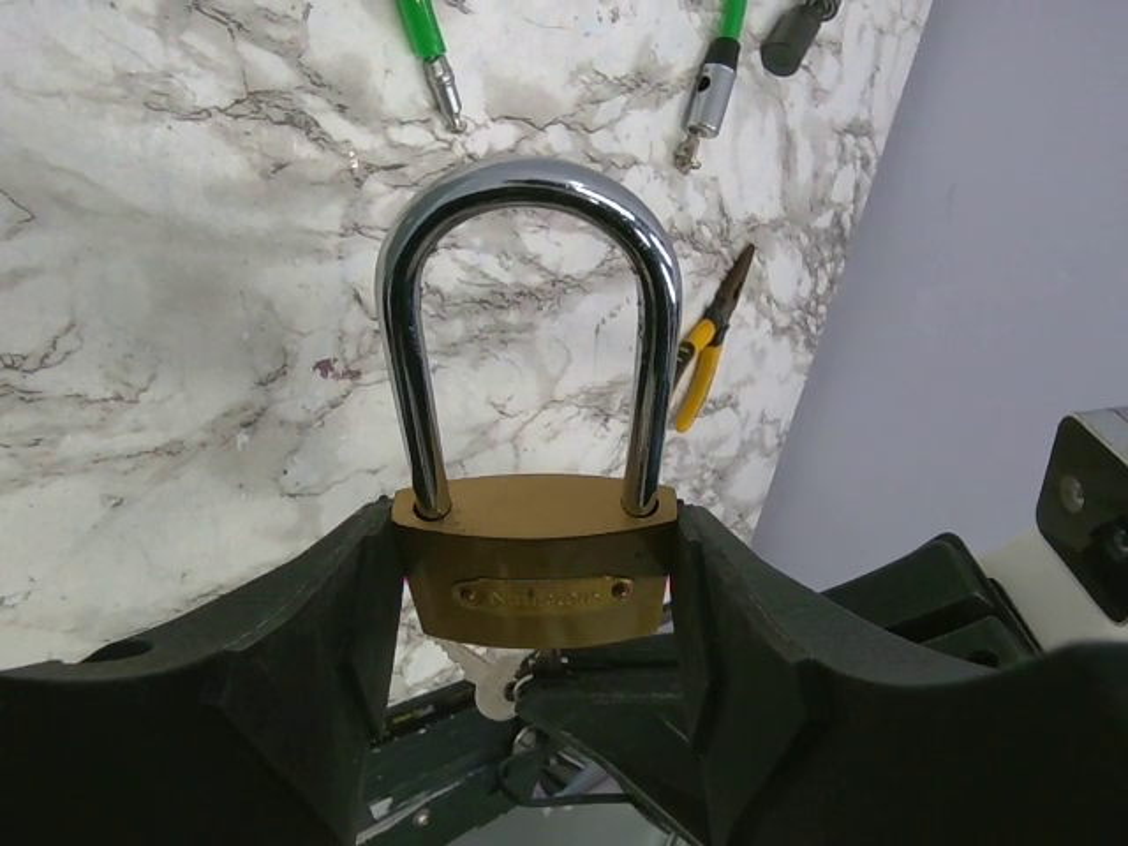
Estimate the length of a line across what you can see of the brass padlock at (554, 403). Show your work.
Real span ~ 4.9 cm
Edge pixels: (397, 403), (668, 403)
Span in the image = 668 - 397 = 271 px
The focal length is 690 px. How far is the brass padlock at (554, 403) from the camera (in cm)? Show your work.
Distance = focal length * real span / span in the image = 690 * 4.9 / 271 = 12.5 cm
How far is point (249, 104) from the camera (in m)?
0.250
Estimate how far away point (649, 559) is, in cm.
13.6
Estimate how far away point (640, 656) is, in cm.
18.1
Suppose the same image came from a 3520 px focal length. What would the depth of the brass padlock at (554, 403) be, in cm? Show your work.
Distance = focal length * real span / span in the image = 3520 * 4.9 / 271 = 63.6 cm
